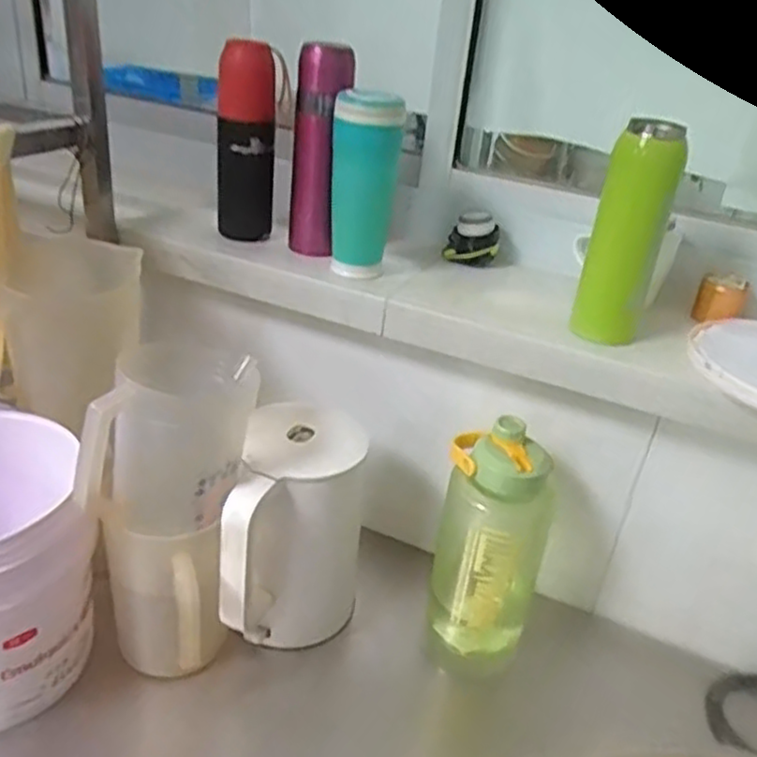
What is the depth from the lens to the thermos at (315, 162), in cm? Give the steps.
Edge pixels: (328, 43), (310, 256)
Actual span across the line of sight ≈ 24.5 cm
Apparent span = √((328 − 310)² + (256 − 43)²) = 214 px
Focal length ≈ 720 px
Distance = focal length × actual span / apparent span = 720 × 24.5 / 214 = 82.4 cm
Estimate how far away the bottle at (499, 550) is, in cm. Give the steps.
Edge pixels: (513, 415), (475, 657)
Actual span across the line of sight ≈ 26.2 cm
Apparent span = √((513 − 475)² + (657 − 415)²) = 245 px
Distance = focal length × actual span / apparent span = 720 × 26.2 / 245 = 77.0 cm
